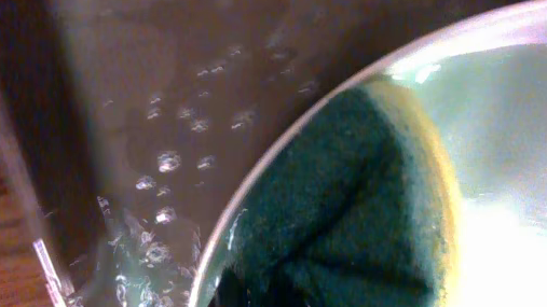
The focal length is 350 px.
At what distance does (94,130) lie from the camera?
0.097 metres

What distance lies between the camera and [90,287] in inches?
4.42

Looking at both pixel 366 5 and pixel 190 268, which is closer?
pixel 366 5

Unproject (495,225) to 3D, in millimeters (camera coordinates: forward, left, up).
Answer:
(112, -70, -23)

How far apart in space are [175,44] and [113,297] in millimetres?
85

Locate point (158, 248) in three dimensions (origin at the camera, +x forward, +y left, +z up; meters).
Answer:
(0.109, 0.036, -0.030)

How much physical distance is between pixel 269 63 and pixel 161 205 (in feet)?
0.175

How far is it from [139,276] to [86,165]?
0.131ft

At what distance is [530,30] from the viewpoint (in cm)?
9.4

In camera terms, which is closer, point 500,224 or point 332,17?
point 332,17

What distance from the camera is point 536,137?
104mm

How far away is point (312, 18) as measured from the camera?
0.091 m

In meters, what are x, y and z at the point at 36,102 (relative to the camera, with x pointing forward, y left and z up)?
(0.092, 0.064, 0.014)

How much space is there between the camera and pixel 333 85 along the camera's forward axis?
0.315 ft

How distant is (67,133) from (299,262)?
73 millimetres

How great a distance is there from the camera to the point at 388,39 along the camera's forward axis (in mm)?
93

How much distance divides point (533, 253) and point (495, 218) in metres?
0.021

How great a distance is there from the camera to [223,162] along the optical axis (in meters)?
0.101

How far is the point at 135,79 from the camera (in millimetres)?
94

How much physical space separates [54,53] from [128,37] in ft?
0.065
